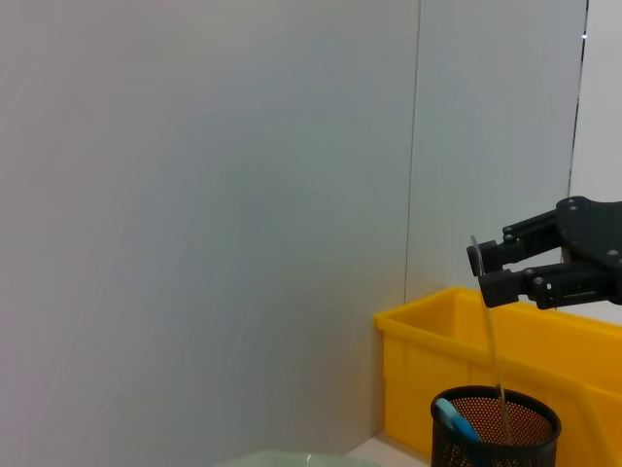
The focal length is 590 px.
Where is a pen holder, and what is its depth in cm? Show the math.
Location: (535, 423)
Edges: (432, 426), (560, 426)
Apparent size = 560 - 432 = 128 px
True size ~ 8.0 cm
Depth = focal length * true size / apparent size = 590 * 8.0 / 128 = 36.9 cm
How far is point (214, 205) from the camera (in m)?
0.382
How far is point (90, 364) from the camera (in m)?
0.338
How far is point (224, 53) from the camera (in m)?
0.369
